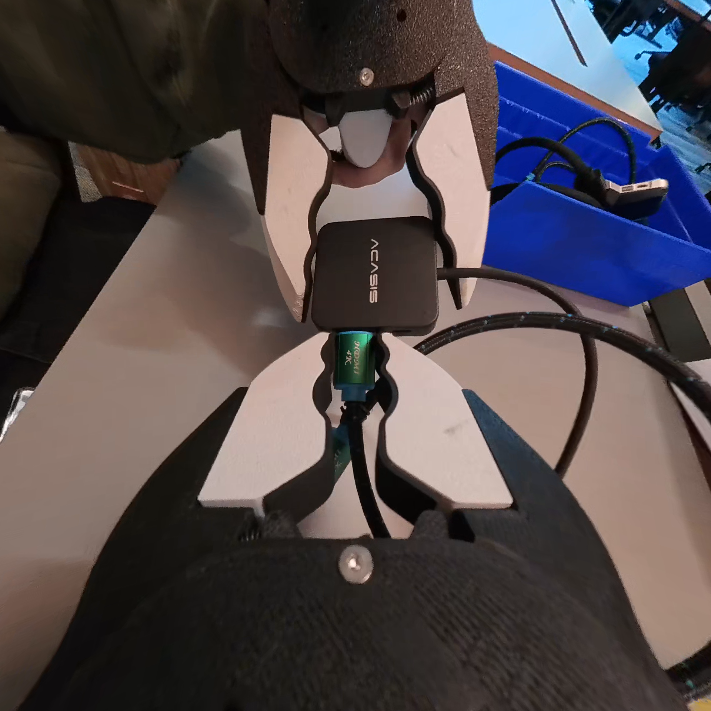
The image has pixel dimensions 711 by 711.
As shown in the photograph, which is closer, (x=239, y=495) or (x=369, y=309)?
(x=239, y=495)

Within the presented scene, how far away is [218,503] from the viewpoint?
63mm

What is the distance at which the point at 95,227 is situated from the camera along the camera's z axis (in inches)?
9.91

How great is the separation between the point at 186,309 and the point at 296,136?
15.0 cm

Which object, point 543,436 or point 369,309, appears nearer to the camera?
point 369,309

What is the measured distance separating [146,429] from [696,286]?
75.6cm

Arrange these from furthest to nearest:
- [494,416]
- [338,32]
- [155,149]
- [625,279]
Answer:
[625,279] > [155,149] > [338,32] > [494,416]

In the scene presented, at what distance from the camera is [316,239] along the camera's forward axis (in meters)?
0.153

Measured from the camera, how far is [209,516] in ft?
0.199

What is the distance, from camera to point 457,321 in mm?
299

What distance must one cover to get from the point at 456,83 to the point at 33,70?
255 mm

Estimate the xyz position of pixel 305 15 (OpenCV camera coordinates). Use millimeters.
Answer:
(-19, -130, 114)

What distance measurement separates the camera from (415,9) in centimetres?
11.4

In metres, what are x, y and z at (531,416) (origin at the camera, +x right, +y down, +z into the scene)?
(0.164, 0.057, 0.278)

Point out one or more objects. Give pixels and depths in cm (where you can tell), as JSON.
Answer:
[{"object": "blue bin", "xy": [596, 239], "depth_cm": 29.2}, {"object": "braided HDMI cable", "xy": [577, 327]}]

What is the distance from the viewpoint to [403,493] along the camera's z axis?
0.071 m

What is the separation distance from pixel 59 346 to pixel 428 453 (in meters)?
0.270

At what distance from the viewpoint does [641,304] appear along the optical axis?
0.410 metres
